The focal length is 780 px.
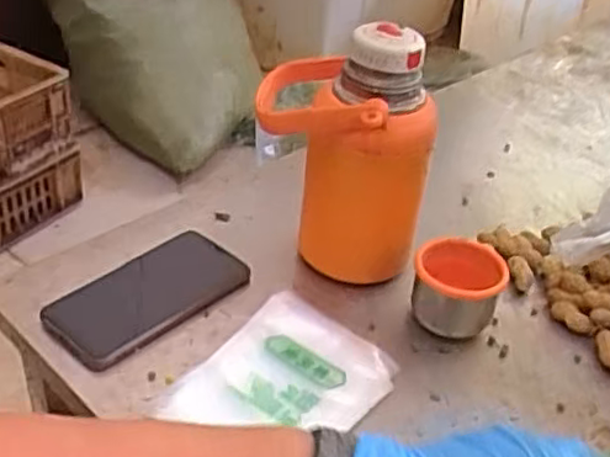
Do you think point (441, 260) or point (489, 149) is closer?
point (441, 260)

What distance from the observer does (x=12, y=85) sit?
1543 mm

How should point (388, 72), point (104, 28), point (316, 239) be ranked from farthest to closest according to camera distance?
point (104, 28) → point (316, 239) → point (388, 72)

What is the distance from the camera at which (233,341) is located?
0.574m

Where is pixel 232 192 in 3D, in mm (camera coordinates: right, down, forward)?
(-69, -34, 748)

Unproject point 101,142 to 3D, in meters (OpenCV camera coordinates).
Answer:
(-0.466, -0.198, 1.803)

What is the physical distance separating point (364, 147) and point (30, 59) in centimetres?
111.5

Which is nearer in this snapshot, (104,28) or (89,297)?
(89,297)

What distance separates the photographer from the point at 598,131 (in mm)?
932

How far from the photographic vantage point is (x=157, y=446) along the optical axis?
0.985 feet

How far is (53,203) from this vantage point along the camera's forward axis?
4.865ft

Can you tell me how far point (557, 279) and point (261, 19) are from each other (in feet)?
5.194

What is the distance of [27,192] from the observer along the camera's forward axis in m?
1.412

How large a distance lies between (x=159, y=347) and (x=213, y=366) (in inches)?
1.91

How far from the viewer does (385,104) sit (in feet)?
1.803

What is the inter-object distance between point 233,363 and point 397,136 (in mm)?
201

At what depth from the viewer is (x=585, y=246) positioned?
1.945ft

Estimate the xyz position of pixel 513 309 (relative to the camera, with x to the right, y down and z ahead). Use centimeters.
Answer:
(17.5, 6.8, 65.2)

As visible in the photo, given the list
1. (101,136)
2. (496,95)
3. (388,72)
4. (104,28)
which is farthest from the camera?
(101,136)

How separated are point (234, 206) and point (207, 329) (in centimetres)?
16.1

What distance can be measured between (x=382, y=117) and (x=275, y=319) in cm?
17.0

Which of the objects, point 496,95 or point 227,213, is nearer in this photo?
point 227,213

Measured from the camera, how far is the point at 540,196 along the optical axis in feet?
2.630
